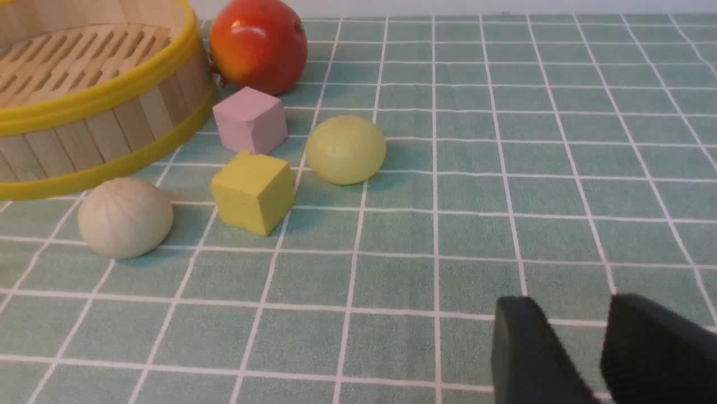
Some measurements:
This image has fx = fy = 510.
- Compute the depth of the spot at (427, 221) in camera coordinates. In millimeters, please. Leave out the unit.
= 322
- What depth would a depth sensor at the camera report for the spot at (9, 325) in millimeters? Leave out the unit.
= 277
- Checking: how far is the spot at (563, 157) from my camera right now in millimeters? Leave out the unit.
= 362
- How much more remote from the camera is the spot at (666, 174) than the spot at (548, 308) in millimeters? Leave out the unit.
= 74
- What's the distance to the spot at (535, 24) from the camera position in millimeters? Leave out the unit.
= 512
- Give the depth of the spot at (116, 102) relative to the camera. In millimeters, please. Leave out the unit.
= 335
